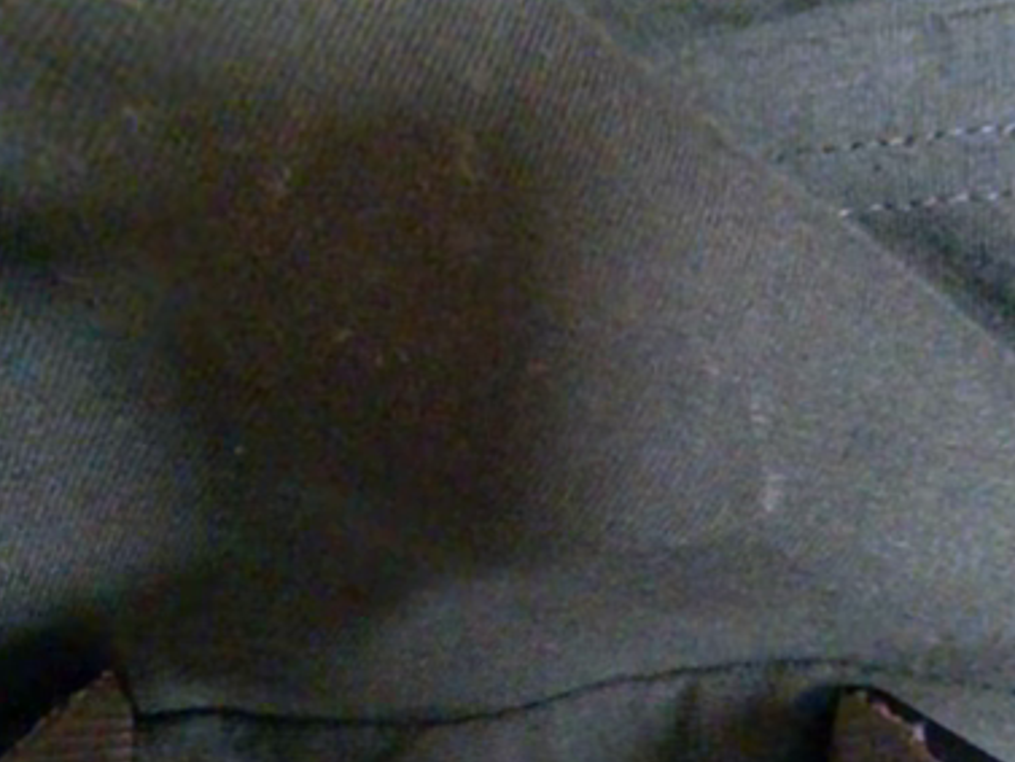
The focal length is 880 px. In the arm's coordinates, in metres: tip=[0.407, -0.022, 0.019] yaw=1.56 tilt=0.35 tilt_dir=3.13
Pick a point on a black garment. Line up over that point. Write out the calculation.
Black garment: at (510, 345)
Going straight down, the gripper lands at: (477, 710)
Error right in the image ~ 0.003 m
Error up in the image ~ 0.041 m
Image right, in the arm's axes = (cos(yaw), sin(yaw)) = (cos(1.56), sin(1.56)) = (0.011, 1.000)
Image up, in the arm's axes = (-sin(yaw), cos(yaw)) = (-1.000, 0.011)
Move = error right * image right + error up * image up = 0.003 * (0.011, 1.000) + 0.041 * (-1.000, 0.011) = (-0.041, 0.003) m
Target = tip + move = (0.407, -0.022) + (-0.041, 0.003) = (0.366, -0.019) m
Distance to move = sqrt((-0.041)**2 + 0.003**2) = 0.041 m
Already lined up (within 0.02 m)? 0.041 >= 0.02, so no
